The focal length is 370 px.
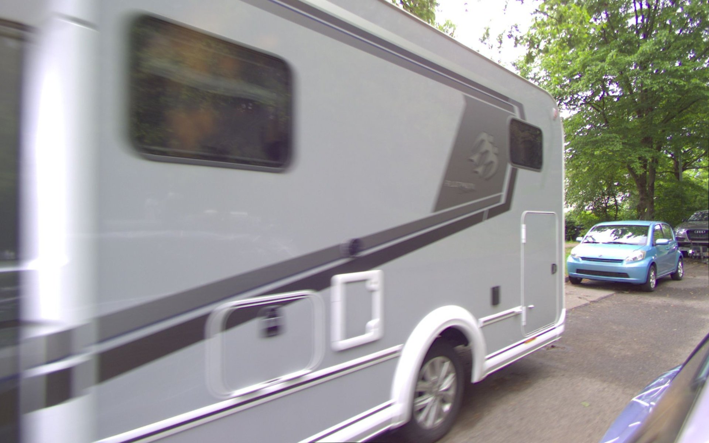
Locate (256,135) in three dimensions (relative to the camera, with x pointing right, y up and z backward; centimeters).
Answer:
(-43, 37, -171)

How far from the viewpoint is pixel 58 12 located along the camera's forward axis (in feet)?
3.96

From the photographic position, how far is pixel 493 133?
2.98 metres

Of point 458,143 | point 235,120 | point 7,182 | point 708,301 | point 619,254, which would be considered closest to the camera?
point 7,182

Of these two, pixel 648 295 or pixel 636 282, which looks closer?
pixel 648 295

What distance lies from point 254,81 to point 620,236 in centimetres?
1126

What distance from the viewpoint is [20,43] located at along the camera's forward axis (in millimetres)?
1245

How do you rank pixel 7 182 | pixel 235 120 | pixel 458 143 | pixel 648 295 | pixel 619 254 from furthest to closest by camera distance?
1. pixel 619 254
2. pixel 648 295
3. pixel 458 143
4. pixel 235 120
5. pixel 7 182

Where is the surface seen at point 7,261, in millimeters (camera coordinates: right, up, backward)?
(-1063, -131, -1138)

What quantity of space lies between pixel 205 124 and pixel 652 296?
28.9ft

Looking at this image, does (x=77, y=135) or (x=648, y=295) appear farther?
(x=648, y=295)

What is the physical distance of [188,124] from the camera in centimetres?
155

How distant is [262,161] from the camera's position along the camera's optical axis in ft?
4.94

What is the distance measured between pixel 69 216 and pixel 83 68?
0.48 m

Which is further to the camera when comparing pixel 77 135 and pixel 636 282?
pixel 636 282

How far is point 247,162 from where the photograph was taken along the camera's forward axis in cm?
168

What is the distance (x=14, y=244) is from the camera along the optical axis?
1.18 metres

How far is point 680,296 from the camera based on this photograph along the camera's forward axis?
7133 millimetres

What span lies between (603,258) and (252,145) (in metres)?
9.19

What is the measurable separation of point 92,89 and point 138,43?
8.8 inches

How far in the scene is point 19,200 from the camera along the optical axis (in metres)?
1.17

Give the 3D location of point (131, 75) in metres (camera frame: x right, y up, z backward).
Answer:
(-0.80, 0.50, -1.34)

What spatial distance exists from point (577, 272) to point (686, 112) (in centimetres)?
1184
